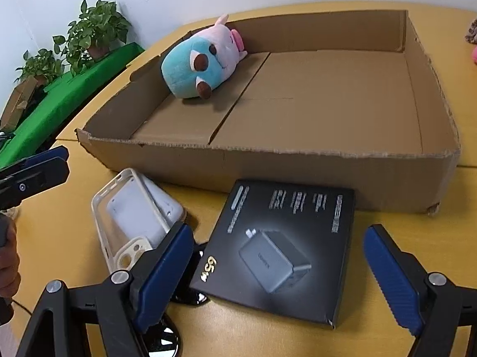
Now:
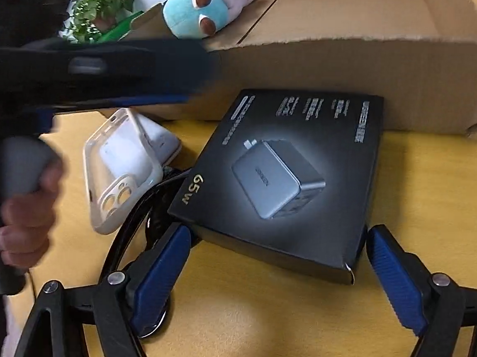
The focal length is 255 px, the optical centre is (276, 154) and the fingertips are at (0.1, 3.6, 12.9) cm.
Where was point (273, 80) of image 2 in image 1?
[264, 172]
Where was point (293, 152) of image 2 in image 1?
[285, 241]
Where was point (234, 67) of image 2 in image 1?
[232, 161]
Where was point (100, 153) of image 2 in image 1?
[108, 209]
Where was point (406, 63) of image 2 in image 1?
[375, 170]
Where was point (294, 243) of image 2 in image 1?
[291, 308]
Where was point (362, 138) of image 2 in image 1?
[337, 229]
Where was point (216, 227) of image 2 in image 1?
[231, 298]
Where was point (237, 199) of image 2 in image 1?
[246, 278]
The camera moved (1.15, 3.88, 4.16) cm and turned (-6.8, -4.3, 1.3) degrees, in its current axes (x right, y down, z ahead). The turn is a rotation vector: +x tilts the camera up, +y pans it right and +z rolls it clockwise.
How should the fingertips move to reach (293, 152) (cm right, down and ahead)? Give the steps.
Same point in image 1: (285, 241)
Lens distortion: too large to triangulate
Estimated depth ≈ 12.5 cm
Right of the camera = (x − centre x) × depth / focal length = (293 − 276) × 12.5 / 255 = 0.8 cm
Down from the camera = (y − centre y) × depth / focal length = (152 − 154) × 12.5 / 255 = -0.1 cm
From the fingertips = (right, down, depth) − fingertips = (0.8, -0.1, 12.5) − (0.1, 3.6, 12.9) = (0.7, -3.7, -0.4) cm
Would closing now pinch that exact spot? no
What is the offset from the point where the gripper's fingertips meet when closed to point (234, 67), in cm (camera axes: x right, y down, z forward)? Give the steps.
Same point in image 1: (232, 161)
Lens distortion: too large to triangulate
Estimated depth ≈ 15.6 cm
Right of the camera ≈ -2.7 cm
Down from the camera ≈ -5.6 cm
From the fingertips = (right, down, depth) − fingertips = (-2.7, -5.6, 15.6) − (0.1, 3.6, 12.9) = (-2.8, -9.2, 2.7) cm
Would closing now pinch that exact spot? no
